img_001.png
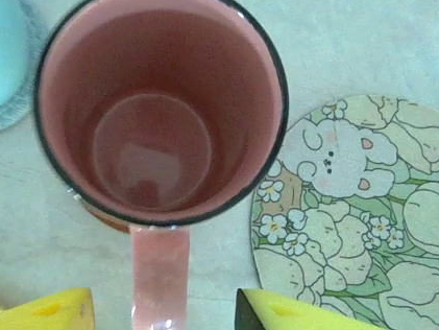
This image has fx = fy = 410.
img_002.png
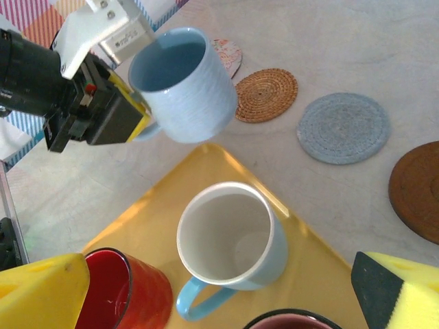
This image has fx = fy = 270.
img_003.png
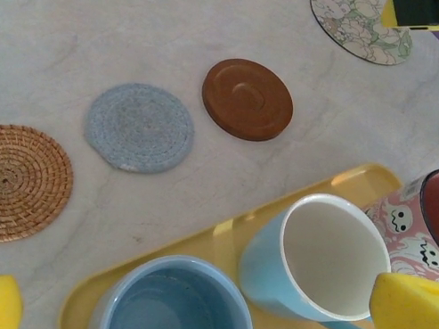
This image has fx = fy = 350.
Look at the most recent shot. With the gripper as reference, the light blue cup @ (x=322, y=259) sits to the right.
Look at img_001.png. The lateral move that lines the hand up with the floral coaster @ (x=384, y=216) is 142 mm right.
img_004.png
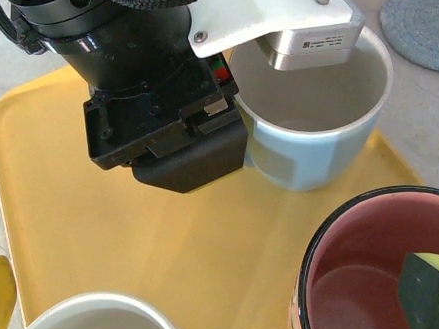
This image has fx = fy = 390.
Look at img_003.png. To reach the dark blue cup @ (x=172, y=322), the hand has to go left.
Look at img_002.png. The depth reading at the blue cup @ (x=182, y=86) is 249 mm.
